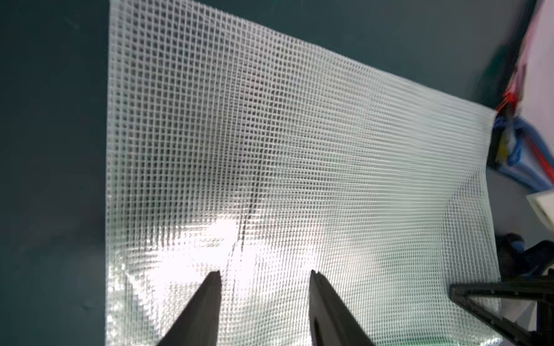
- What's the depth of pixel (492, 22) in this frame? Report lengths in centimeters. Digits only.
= 19.6
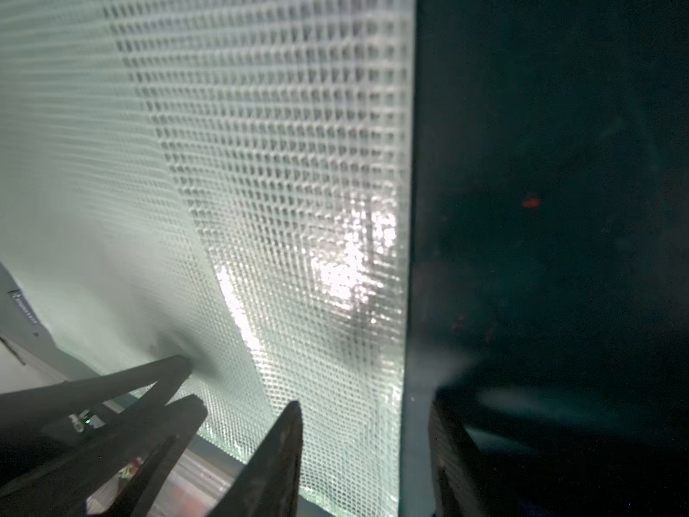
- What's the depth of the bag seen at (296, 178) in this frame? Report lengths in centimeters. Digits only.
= 7.9
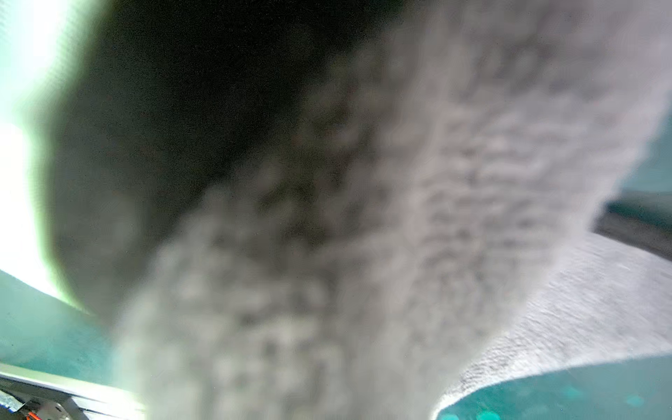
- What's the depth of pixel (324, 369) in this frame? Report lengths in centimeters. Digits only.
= 5.4
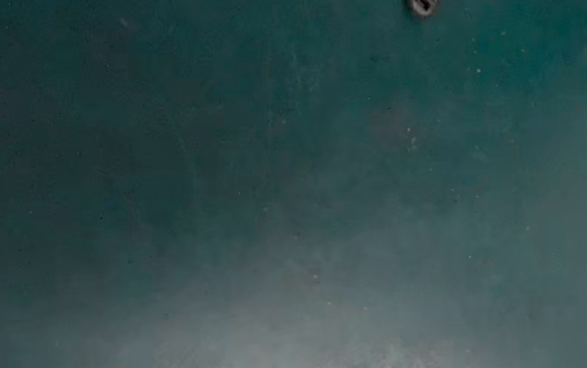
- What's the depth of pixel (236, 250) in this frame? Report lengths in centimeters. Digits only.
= 18.8
